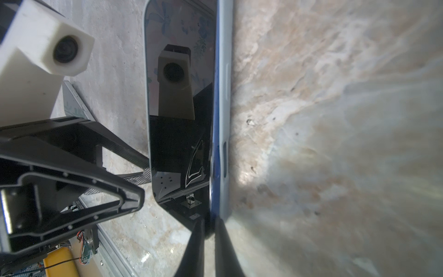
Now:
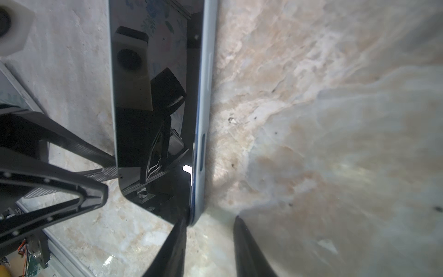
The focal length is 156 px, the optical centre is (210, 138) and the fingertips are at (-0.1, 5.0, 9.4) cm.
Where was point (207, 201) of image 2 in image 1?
[230, 204]
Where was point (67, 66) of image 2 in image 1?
[113, 82]
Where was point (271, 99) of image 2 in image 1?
[290, 98]
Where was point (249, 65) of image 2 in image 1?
[266, 65]
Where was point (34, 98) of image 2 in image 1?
[90, 110]
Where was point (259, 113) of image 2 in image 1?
[278, 113]
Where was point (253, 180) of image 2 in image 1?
[273, 184]
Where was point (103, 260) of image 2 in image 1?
[138, 253]
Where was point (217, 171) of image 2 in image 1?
[237, 174]
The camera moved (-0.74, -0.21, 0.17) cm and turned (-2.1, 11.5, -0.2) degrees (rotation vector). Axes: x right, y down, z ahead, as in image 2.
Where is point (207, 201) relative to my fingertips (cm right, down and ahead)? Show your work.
Same point in image 1: (230, 204)
Lens distortion: small, but non-square pixels can throw off triangulation
Depth ~ 10.5 cm
Right of the camera ~ -0.2 cm
Down from the camera ~ 4.0 cm
From the fingertips = (right, down, depth) - fingertips = (-0.2, 4.0, 10.5) - (-0.1, 5.0, 9.4) = (-0.1, -1.0, 1.1) cm
Would closing now pinch that exact spot? maybe
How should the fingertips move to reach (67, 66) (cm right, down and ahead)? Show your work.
Same point in image 1: (113, 82)
Lens distortion: small
Without the rotation = (113, 82) rotated by (2.1, -11.5, 0.2) degrees = (61, 65)
Shift in x = 61 - 67 = -6 px, too small to triangulate
Depth ~ 15.1 cm
Right of the camera ~ -13.8 cm
Down from the camera ~ -6.7 cm
From the fingertips = (right, down, depth) - fingertips = (-13.8, -6.7, 15.1) - (-0.1, 5.0, 9.4) = (-13.7, -11.7, 5.7) cm
Would closing now pinch that exact spot? no
